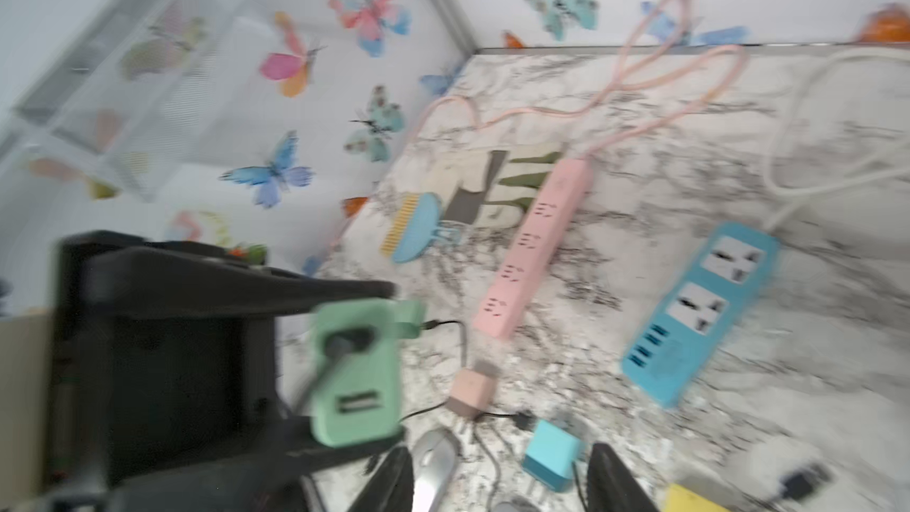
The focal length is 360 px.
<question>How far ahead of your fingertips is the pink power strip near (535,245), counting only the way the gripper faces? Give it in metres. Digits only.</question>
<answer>0.318</answer>
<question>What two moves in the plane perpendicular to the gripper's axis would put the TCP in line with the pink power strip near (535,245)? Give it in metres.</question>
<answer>right by 0.050, down by 0.078</answer>
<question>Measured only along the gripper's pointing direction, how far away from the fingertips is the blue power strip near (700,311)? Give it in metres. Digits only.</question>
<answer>0.187</answer>
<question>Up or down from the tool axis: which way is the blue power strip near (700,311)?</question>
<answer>down</answer>
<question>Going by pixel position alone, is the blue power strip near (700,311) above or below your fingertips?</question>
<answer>above</answer>
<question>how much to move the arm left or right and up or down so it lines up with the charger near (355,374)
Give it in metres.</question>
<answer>left by 0.041, up by 0.014</answer>
